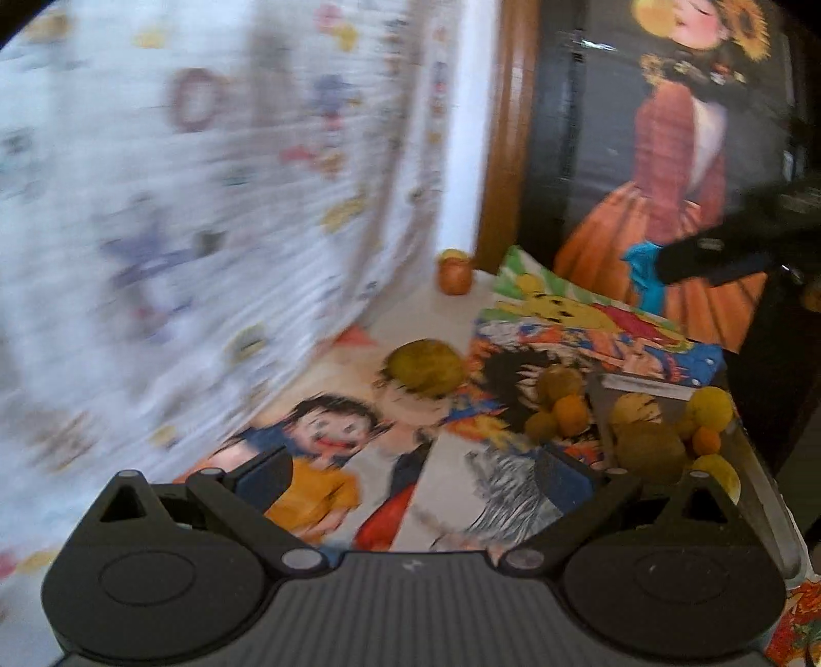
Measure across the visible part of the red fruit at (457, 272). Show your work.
True span ≈ 6.1 cm
Endpoints: (436, 272), (473, 273)
Apparent span = sqrt((473 - 436)^2 + (273 - 272)^2) = 37 px
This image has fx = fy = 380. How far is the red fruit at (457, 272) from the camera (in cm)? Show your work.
Depth = focal length * true span / apparent span = 380 * 6.1 / 37 = 62.6 cm
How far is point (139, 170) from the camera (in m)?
0.119
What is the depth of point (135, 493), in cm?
7.0
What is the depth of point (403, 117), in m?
0.380
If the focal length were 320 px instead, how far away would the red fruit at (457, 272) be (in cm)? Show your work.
Depth = focal length * true span / apparent span = 320 * 6.1 / 37 = 52.8 cm
